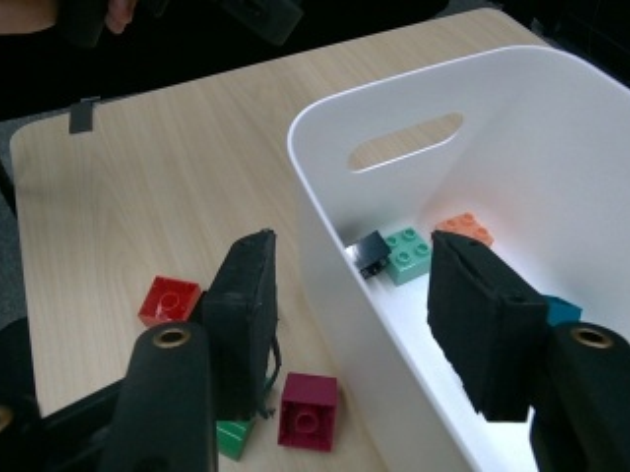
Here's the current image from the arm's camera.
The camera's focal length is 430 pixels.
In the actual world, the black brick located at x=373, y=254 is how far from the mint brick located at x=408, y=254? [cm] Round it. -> 3
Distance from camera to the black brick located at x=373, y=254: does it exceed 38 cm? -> no
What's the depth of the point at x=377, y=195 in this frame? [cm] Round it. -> 29
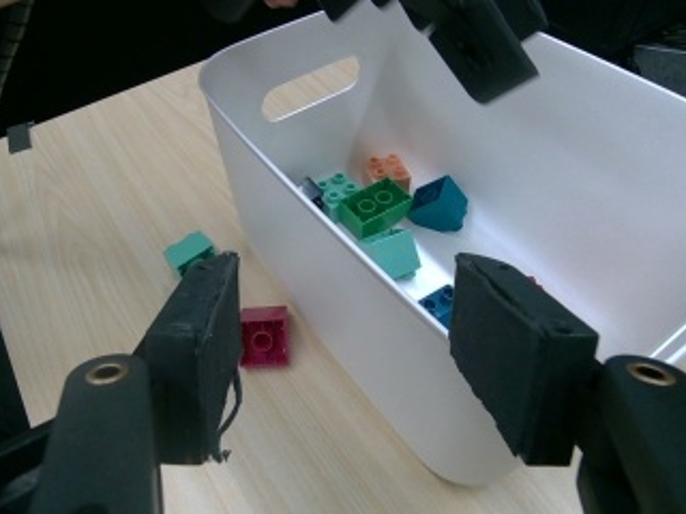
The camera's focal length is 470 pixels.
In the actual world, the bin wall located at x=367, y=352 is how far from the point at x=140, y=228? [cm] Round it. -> 24
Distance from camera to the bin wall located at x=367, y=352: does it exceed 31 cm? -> no
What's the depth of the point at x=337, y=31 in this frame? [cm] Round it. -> 31
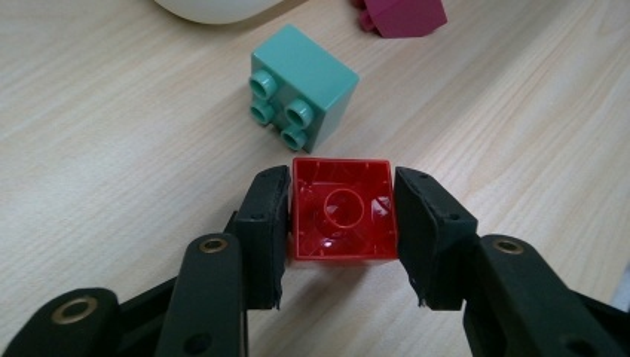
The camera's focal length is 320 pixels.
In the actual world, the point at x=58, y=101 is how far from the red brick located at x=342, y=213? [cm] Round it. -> 11
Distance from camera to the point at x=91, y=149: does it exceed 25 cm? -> no
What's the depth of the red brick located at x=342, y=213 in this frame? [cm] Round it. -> 9
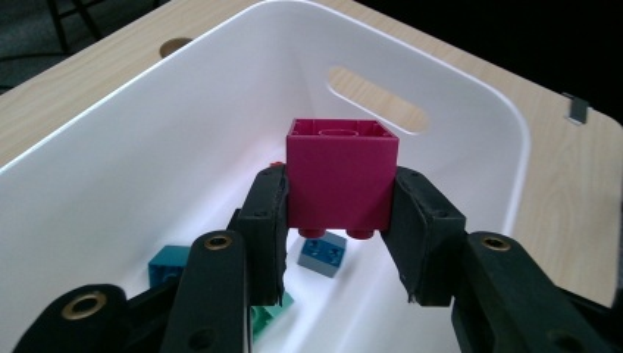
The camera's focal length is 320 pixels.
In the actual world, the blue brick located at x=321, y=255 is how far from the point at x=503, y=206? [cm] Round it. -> 13
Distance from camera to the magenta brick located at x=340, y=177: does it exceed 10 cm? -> no
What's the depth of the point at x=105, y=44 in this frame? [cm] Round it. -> 38
